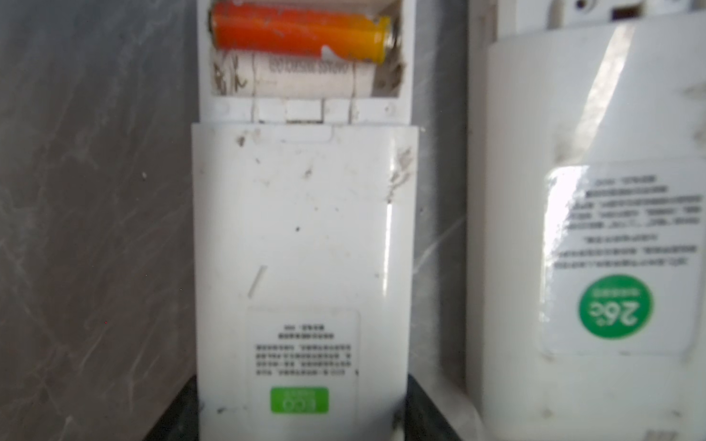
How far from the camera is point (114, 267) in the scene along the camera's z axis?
0.101 metres

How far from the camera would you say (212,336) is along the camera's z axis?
3.00 inches

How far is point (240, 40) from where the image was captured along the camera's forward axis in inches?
2.84

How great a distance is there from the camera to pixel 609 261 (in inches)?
3.22

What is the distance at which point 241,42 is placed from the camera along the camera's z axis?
0.072 meters

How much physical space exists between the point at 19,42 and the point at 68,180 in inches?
1.75

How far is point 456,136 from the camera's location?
0.308 feet

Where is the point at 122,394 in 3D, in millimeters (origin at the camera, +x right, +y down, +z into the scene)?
(-87, 62, 110)

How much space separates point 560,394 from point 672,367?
2.4 centimetres

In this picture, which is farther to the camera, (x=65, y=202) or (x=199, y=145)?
(x=65, y=202)

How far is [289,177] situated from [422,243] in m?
0.046

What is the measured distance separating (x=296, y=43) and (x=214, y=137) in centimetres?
2.8

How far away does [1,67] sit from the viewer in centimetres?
8.8

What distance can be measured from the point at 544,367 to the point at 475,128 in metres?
0.057

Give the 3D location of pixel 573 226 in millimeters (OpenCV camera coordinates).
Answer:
(48, 1, 80)

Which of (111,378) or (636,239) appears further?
(111,378)

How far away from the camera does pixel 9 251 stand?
100 mm

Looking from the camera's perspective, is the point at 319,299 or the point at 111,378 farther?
the point at 111,378

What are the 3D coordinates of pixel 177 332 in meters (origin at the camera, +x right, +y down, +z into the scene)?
(-0.062, 0.037, 0.105)

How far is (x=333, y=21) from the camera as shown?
74 millimetres

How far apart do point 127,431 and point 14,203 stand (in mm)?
90
